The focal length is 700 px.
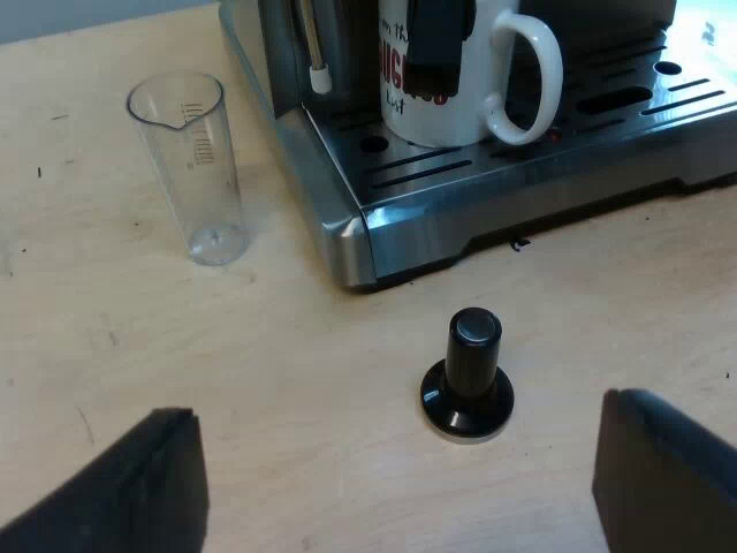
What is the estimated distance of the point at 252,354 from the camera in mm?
404

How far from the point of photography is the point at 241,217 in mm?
441

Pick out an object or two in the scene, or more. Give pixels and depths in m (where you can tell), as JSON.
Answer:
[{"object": "white mug", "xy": [470, 113], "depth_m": 0.418}, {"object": "clear measuring glass", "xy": [196, 161]}, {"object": "steam wand", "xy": [313, 52], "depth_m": 0.421}, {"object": "black knob", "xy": [466, 376], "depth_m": 0.343}]

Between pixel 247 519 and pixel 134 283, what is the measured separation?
0.583ft

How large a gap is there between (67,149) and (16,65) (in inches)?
5.70

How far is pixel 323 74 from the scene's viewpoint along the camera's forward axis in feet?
1.415

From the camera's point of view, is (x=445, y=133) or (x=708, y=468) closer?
(x=708, y=468)

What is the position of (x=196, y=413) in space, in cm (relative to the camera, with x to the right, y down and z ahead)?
(-9.8, 6.4, 37.9)

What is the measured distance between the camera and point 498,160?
427 millimetres

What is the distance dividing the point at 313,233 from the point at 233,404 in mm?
117

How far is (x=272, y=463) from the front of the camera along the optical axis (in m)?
0.358

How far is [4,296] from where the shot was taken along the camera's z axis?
0.435 m

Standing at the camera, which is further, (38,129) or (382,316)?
(38,129)

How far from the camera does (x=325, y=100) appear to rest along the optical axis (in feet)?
1.510

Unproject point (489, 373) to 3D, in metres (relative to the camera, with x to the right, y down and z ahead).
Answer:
(0.056, 0.040, 0.346)

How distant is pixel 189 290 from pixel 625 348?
264 mm

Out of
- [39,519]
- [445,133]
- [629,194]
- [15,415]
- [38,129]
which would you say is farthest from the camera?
[38,129]

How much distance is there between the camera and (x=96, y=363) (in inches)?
15.79
